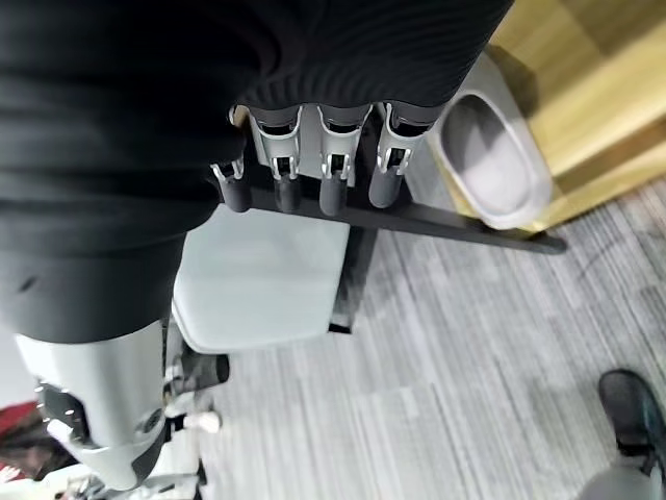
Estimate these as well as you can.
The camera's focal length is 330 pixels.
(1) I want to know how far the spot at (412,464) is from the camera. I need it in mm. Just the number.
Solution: 894
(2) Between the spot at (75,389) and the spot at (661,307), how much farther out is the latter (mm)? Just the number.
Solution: 445
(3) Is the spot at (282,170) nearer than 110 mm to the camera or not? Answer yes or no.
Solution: no
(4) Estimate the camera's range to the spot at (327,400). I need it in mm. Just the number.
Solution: 1158
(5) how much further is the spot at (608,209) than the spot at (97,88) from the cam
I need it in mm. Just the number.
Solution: 535
